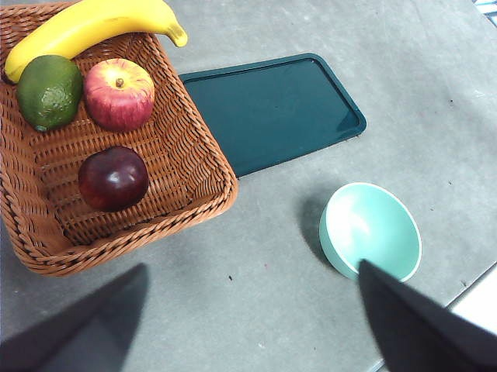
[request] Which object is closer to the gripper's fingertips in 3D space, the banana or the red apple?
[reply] the red apple
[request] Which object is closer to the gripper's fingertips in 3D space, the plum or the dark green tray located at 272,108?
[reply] the plum
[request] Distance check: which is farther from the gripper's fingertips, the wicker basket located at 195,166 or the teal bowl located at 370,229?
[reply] the teal bowl
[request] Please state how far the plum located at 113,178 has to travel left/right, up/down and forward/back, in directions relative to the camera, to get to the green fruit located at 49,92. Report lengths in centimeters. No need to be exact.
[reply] left 7 cm, up 8 cm, forward 3 cm
